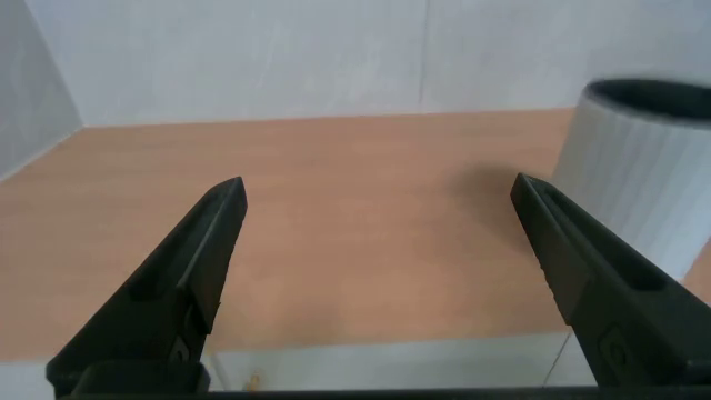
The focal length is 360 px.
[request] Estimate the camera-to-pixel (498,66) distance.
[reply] 82.4 cm
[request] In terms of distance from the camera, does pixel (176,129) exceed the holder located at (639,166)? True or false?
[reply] true
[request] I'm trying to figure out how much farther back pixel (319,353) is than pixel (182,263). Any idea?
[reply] 27.8 cm
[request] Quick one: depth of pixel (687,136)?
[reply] 28.1 cm
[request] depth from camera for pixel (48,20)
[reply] 69.9 cm
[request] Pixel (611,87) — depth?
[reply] 36.6 cm
